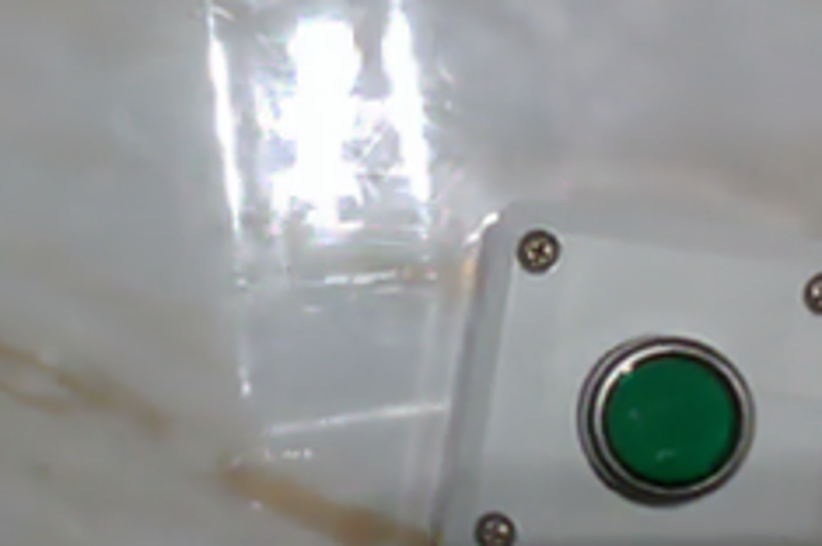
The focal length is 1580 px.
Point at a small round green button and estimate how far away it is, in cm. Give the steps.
Position in the image: (669, 404)
Endpoints: (623, 373), (719, 470)
Size in pixels = sqrt((719 - 623)**2 + (470 - 373)**2) = 136 px
True size ~ 2.4 cm
Distance from the camera = focal length * true size / size in pixels = 1580 * 2.4 / 136 = 27.9 cm
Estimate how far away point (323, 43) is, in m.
0.367
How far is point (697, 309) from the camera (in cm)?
28.7
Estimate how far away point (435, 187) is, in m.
0.366
